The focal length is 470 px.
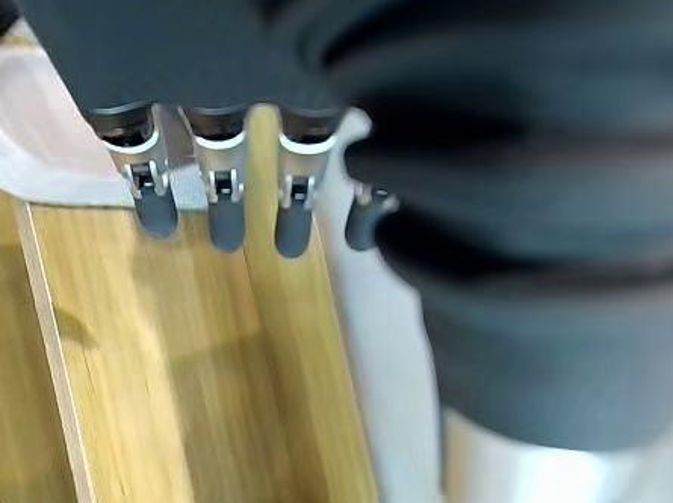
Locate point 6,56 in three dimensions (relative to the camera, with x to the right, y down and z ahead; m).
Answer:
(-0.157, -0.092, 0.223)

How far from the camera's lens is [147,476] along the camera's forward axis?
264 mm

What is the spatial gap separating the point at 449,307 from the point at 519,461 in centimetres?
2.9

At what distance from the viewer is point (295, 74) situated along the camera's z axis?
0.074 metres

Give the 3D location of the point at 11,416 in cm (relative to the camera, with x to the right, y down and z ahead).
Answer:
(-26.3, 13.3, 34.8)

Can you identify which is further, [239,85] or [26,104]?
[26,104]

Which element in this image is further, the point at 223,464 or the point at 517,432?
the point at 223,464

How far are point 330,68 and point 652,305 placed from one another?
0.049 metres

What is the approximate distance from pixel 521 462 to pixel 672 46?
5.7 centimetres

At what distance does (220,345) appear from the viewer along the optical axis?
0.351m

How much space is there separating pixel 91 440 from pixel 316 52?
0.822 ft

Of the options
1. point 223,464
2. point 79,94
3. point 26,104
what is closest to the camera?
point 79,94

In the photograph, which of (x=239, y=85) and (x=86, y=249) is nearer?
(x=239, y=85)

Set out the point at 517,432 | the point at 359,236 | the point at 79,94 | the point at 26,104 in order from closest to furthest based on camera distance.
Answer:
1. the point at 517,432
2. the point at 79,94
3. the point at 359,236
4. the point at 26,104

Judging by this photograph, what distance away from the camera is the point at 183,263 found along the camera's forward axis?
1.105 feet

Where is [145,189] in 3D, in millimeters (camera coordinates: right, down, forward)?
(-58, -18, 140)

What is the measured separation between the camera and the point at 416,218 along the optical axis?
2.67 inches

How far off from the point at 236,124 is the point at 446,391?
88mm

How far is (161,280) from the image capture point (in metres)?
0.313

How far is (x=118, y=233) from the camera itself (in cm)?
29.0

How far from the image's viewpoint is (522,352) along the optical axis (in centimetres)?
6.2

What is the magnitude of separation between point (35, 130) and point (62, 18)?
0.200 m

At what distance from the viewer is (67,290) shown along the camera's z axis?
0.245 m
